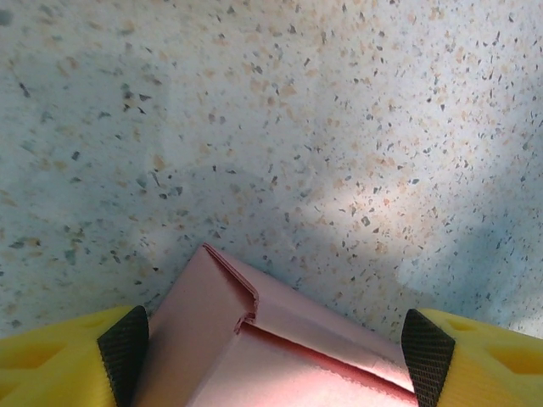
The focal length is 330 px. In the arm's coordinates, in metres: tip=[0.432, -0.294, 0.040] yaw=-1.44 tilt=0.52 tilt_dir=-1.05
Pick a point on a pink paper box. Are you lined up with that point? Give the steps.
Pink paper box: at (240, 341)
Where the gripper would land: (275, 324)
Gap right in the picture ≈ -0.016 m
Gap up in the picture ≈ 0.009 m, after correcting for the viewing angle (in raw pixels, the point is below the landing spot)
Picture right, in the arm's axes = (cos(yaw), sin(yaw)) = (cos(-1.44), sin(-1.44)) = (0.130, -0.991)
Picture up, in the arm's axes = (-sin(yaw), cos(yaw)) = (0.991, 0.130)
Move = gap right · picture right + gap up · picture up = -0.016 · (0.130, -0.991) + 0.009 · (0.991, 0.130) = (0.007, 0.017) m
Target = tip + move = (0.432, -0.294) + (0.007, 0.017) = (0.439, -0.277) m
Distance to move = √(0.007² + 0.017²) = 0.018 m
Lined up (within 0.02 m)? 0.018 < 0.02, so yes
